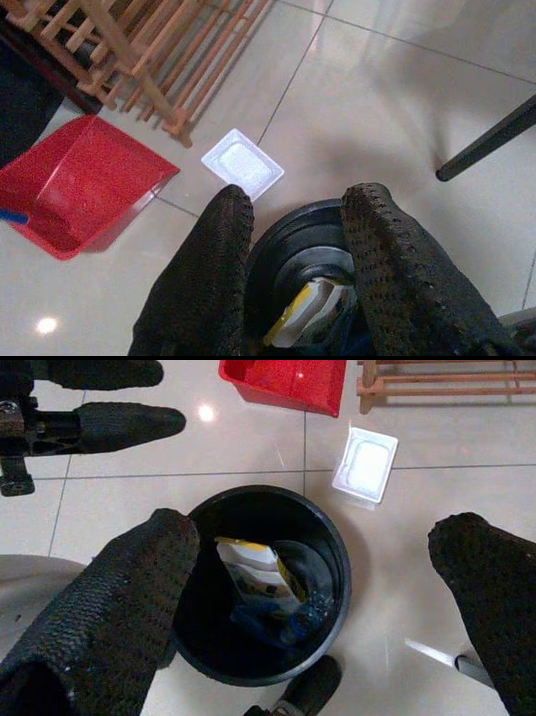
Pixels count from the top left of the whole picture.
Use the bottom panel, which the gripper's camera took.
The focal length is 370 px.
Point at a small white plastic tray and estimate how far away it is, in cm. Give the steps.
Location: (366, 464)
Edges: (341, 458), (389, 472)
Size in the image = √((389 − 341)² + (472 − 458)²) = 50 px
Physical size ≈ 9.9 cm
Depth = focal length × physical size ÷ size in the image = 370 × 9.9 ÷ 50 = 73.3 cm
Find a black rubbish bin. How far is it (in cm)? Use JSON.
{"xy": [345, 569], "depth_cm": 46.4}
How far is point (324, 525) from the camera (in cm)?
49.8
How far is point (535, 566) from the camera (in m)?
0.068
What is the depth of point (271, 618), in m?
0.619
